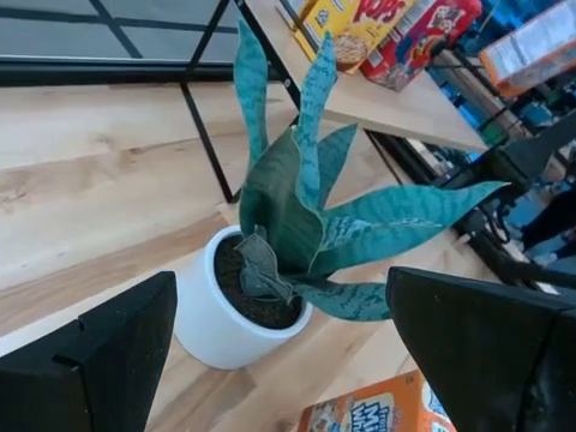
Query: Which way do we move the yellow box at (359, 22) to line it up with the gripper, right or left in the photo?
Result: left
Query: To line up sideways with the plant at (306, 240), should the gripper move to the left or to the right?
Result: right
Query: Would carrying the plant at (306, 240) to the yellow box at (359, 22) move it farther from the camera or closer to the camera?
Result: farther
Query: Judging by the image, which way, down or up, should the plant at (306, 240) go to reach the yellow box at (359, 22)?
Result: up
